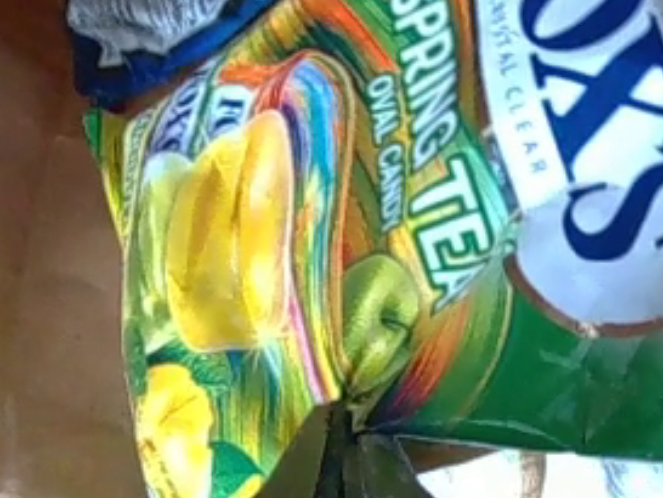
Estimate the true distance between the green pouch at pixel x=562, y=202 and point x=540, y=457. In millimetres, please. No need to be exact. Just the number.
100
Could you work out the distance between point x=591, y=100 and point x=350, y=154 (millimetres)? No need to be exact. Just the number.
40
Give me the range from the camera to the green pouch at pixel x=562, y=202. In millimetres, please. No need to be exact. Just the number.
145
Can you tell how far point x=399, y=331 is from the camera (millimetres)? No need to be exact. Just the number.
146
